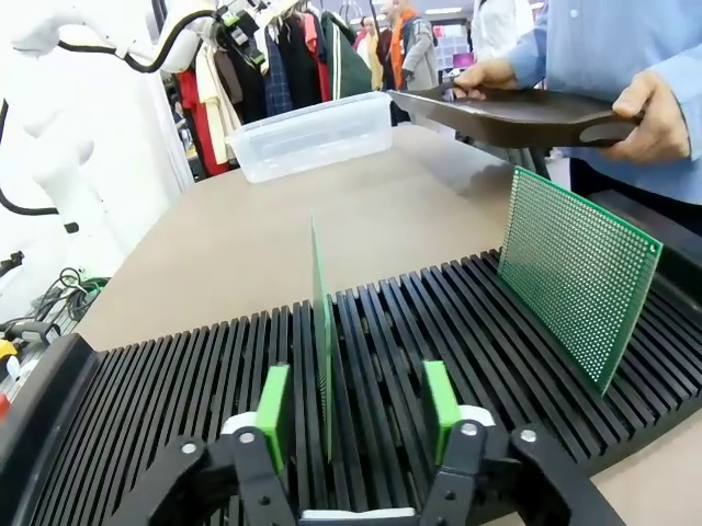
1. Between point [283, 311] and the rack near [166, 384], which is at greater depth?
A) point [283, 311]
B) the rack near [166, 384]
A
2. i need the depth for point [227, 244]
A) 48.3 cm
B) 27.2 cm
A
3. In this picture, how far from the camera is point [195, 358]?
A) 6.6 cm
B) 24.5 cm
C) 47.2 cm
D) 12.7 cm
B
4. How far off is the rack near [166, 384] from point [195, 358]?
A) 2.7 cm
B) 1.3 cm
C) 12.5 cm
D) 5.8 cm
A
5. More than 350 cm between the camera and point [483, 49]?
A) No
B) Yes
A
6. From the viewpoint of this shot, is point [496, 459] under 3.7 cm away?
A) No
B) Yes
A
